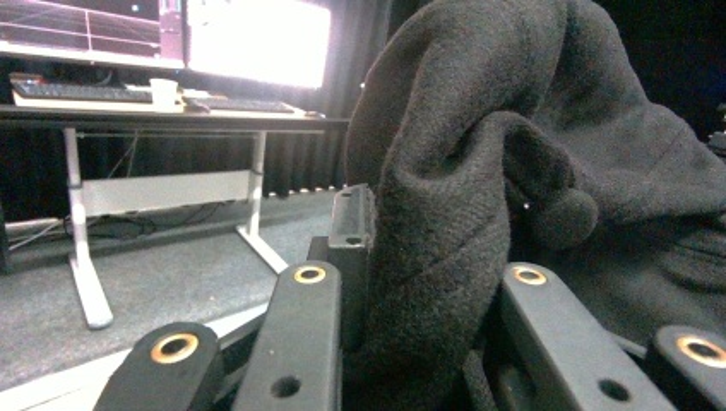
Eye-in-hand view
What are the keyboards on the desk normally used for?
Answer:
They are normally used for typing into a computer.
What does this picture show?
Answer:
A robot gripper is holding a piece of thick dark grey fabric, with a desk and monitors in the background.
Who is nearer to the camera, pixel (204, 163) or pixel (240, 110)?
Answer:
pixel (240, 110)
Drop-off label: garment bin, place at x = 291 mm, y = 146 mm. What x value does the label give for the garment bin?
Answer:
The label gives an x value of 291 mm.
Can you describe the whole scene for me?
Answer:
In the foreground, dark gripper fingers with brass-coloured fittings hold a bunched-up piece of thick dark grey cloth. Behind it on the left is a desk with pale legs, carrying two bright screens, keyboards and a white cup. The floor is grey carpet, and dark curtains hang in the background.
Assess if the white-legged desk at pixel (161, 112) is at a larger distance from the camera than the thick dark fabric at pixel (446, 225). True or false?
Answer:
true
